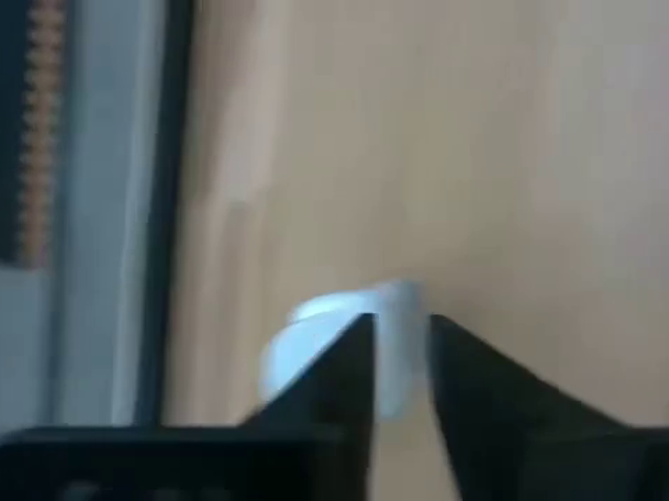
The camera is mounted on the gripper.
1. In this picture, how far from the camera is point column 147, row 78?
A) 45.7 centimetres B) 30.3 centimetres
B
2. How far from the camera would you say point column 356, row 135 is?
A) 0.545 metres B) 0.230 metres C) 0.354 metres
B
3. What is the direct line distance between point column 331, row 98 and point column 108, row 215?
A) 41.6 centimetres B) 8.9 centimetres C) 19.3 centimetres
C
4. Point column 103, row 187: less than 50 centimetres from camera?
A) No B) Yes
B
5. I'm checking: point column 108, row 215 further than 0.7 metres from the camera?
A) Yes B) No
B
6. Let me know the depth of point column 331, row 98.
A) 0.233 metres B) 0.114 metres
A
